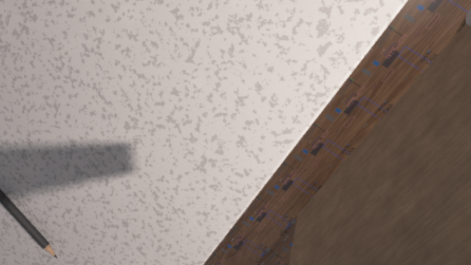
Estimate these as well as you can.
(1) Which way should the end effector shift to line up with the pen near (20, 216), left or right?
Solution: I'm going with left.
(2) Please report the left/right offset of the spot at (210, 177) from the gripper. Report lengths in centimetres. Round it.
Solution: Estimate: 3 centimetres left.
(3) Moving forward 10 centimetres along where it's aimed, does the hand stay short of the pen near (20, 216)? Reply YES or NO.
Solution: YES
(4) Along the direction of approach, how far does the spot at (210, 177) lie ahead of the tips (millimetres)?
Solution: That'd be 135 millimetres.
